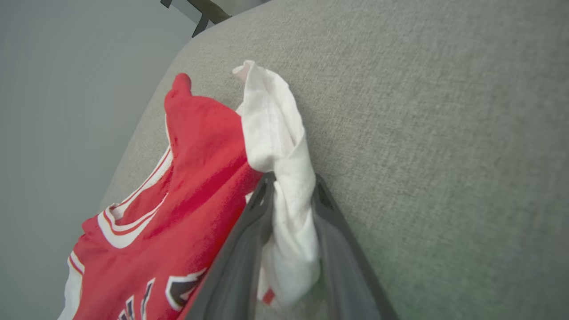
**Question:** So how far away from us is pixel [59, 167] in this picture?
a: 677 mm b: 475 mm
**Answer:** b

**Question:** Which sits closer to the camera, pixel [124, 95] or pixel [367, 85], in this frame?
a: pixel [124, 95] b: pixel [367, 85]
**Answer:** b

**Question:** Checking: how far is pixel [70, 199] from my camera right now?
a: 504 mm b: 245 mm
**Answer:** a

